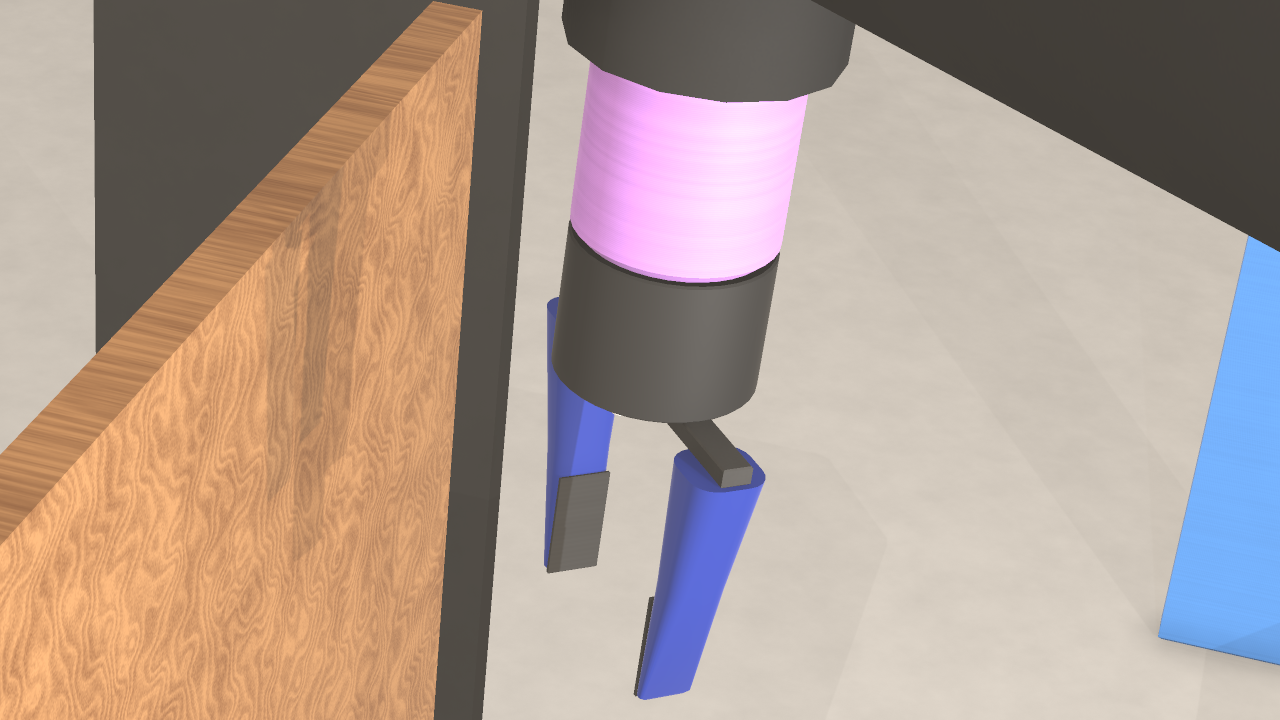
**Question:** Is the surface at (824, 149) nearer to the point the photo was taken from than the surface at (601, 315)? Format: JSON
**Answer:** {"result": false}

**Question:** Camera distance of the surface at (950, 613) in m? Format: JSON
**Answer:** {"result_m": 2.6}

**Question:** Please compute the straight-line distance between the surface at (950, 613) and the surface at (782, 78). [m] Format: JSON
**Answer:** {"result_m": 1.9}

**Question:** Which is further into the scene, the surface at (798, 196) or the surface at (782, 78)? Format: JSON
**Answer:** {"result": "surface at (798, 196)"}

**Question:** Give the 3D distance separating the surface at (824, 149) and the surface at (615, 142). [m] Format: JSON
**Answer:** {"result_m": 2.8}

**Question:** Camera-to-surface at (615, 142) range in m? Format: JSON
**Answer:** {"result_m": 0.7}

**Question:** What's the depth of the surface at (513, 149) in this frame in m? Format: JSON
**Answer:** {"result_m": 2.0}

